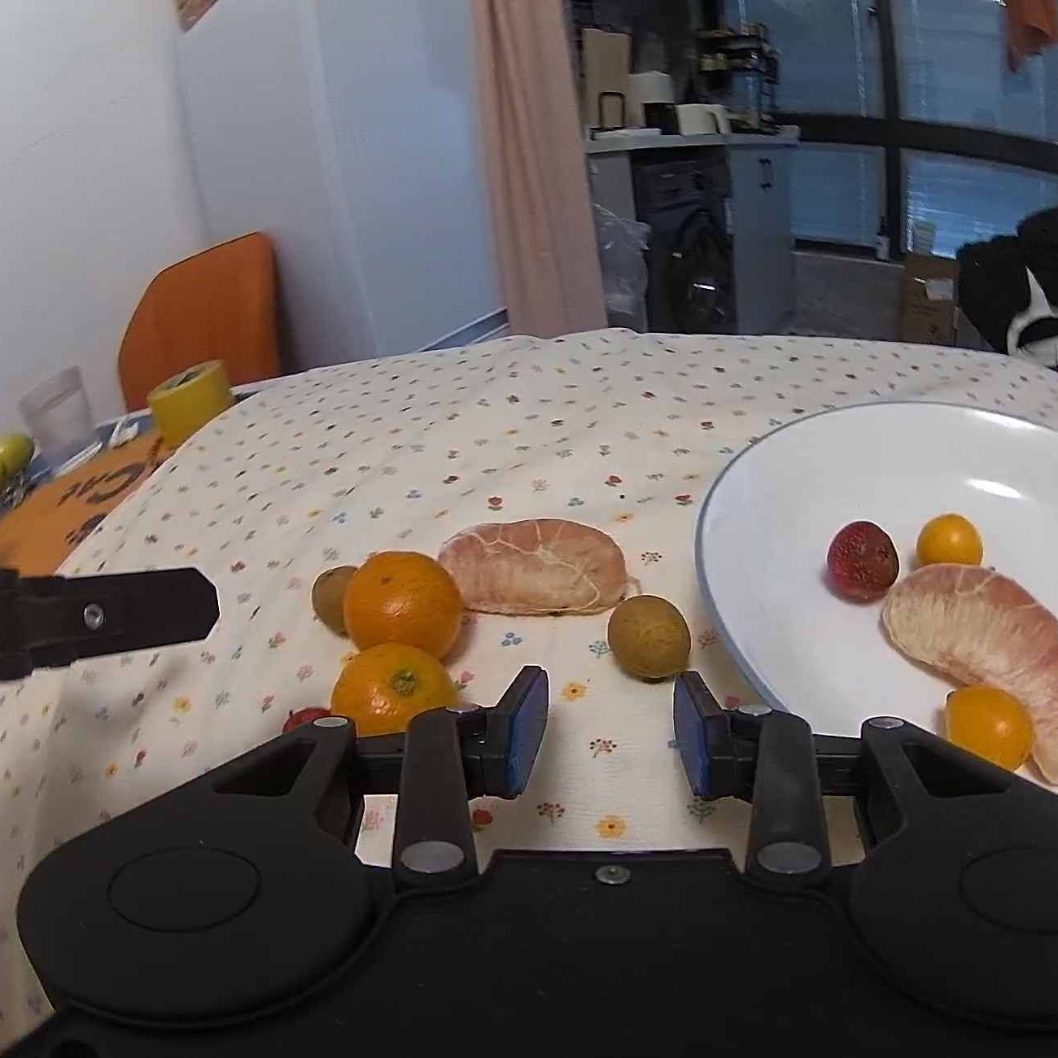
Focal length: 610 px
What gripper opening do I need for the brown longan at (648, 637)?
2.5 centimetres

How far away from the viewer does the flowered tablecloth at (432, 439) sit?
32.7 centimetres

Which of these two is further from the camera: the dark red fruit at (861, 558), the peeled pomelo segment at (993, 642)?
the dark red fruit

